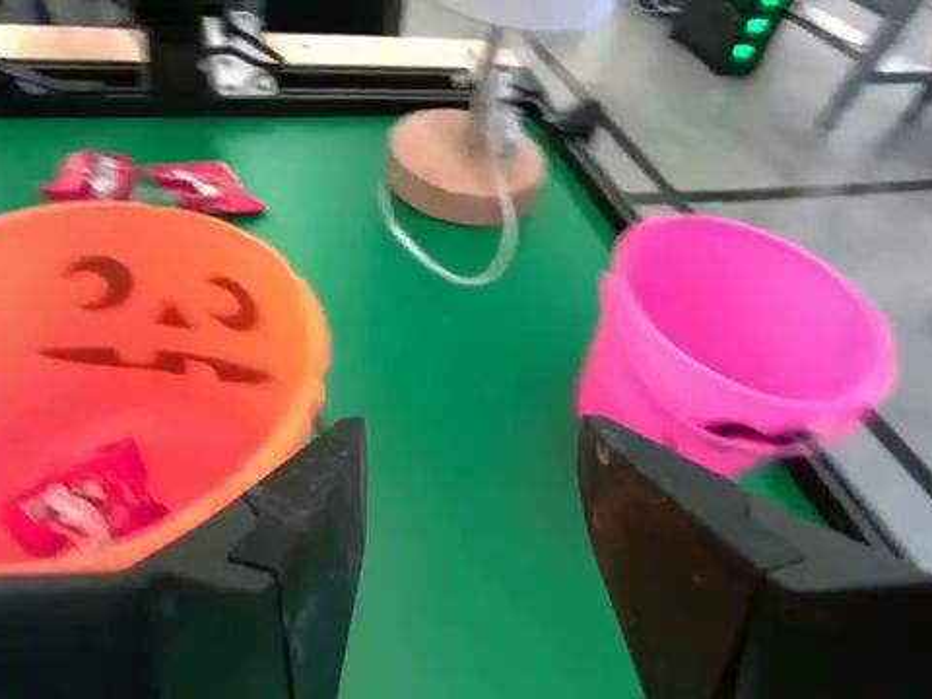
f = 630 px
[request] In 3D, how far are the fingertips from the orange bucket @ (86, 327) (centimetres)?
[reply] 27.3 cm
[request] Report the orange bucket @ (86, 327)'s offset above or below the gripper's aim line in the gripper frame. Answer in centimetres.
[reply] down: 4.7 cm
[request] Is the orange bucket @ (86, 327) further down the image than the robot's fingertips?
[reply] no
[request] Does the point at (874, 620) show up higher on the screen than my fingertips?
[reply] no
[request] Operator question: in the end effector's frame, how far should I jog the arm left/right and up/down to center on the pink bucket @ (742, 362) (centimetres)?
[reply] right: 20.7 cm; down: 9.8 cm
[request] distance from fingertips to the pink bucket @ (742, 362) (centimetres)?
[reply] 36.7 cm
